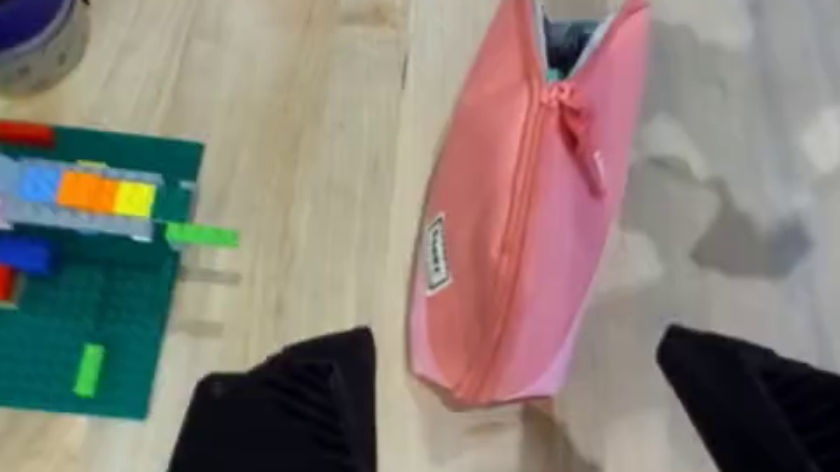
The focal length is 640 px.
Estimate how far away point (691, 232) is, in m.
0.373
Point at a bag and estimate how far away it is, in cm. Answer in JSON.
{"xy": [528, 178], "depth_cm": 27.1}
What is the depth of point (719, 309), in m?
0.356
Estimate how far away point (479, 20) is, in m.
0.423
